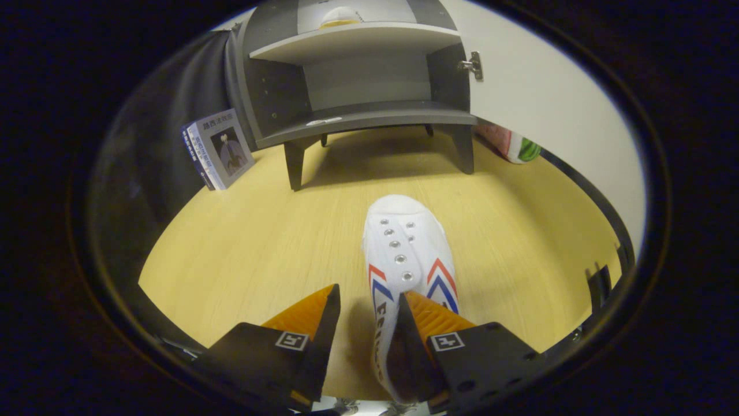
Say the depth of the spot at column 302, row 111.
36.6 cm

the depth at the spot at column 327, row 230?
25.4 cm

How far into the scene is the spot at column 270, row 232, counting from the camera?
26.4 cm

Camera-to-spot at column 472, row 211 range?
24.8 cm

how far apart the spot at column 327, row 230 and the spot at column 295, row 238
4.9 cm

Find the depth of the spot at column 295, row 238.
25.0 cm

